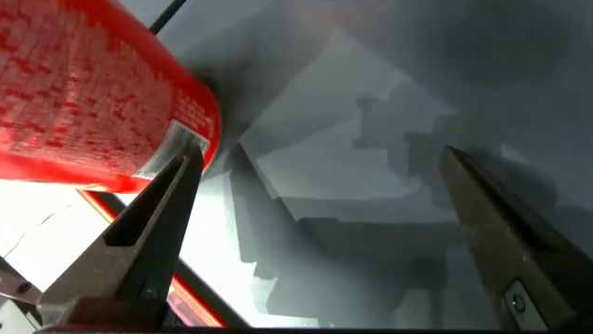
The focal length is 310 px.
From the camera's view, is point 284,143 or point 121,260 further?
point 284,143

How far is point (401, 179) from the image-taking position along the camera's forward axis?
0.470 feet

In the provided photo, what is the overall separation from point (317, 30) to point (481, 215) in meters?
0.116

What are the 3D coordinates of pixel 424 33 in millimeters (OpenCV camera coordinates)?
(63, -66, 153)

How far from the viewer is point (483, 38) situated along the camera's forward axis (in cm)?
15.0

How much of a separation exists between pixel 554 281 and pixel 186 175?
10.6 centimetres

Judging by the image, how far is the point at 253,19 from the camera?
16.4cm

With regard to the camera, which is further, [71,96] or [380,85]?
[380,85]

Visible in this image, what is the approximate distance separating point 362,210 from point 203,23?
0.424ft

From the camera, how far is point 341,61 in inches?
6.11

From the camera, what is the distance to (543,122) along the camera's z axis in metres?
0.142

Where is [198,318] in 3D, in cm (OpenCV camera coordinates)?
(-4.7, 7.2, 14.6)

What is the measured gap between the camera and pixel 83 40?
7.3 cm

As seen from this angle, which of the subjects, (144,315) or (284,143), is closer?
(144,315)

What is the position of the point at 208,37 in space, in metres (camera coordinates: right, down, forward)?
(-0.047, -0.069, 0.165)

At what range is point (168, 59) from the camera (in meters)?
0.108

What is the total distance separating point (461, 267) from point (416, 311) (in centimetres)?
2.8

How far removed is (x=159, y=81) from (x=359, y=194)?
0.095m

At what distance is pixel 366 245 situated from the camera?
14.0 centimetres

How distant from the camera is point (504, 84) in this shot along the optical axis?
146mm
